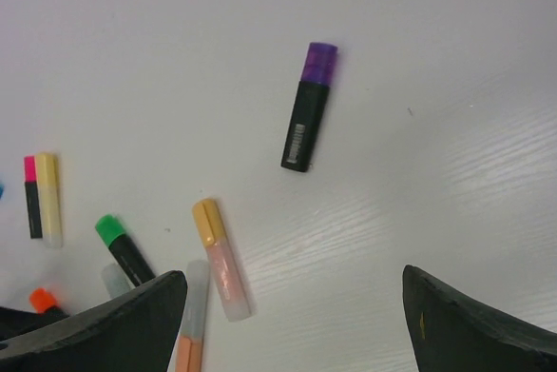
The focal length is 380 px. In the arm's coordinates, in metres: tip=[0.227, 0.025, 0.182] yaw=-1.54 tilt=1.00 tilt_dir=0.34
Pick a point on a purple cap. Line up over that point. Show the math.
Purple cap: at (319, 64)
Going straight down, the gripper lands at: (388, 263)
Gap right in the picture ≈ -0.045 m
Gap up in the picture ≈ 0.159 m
Picture right, in the arm's axes = (cos(yaw), sin(yaw)) = (cos(-1.54), sin(-1.54)) = (0.031, -1.000)
Picture up, in the arm's axes = (-sin(yaw), cos(yaw)) = (1.000, 0.031)
Move = gap right · picture right + gap up · picture up = -0.045 · (0.031, -1.000) + 0.159 · (1.000, 0.031) = (0.158, 0.050) m
Target = tip + move = (0.227, 0.025) + (0.158, 0.050) = (0.385, 0.075) m
Distance to move = √(0.158² + 0.050²) = 0.166 m
Lined up before moving (within 0.02 m)? 0.166 ≥ 0.02, so no
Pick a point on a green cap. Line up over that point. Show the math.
Green cap: at (108, 227)
Going straight down, the gripper lands at: (388, 263)
Gap right in the picture ≈ -0.299 m
Gap up in the picture ≈ 0.039 m
Picture right, in the arm's axes = (cos(yaw), sin(yaw)) = (cos(-1.54), sin(-1.54)) = (0.031, -1.000)
Picture up, in the arm's axes = (-sin(yaw), cos(yaw)) = (1.000, 0.031)
Move = gap right · picture right + gap up · picture up = -0.299 · (0.031, -1.000) + 0.039 · (1.000, 0.031) = (0.030, 0.300) m
Target = tip + move = (0.227, 0.025) + (0.030, 0.300) = (0.257, 0.325) m
Distance to move = √(0.030² + 0.300²) = 0.301 m
Lined up before moving (within 0.02 m)? 0.301 ≥ 0.02, so no
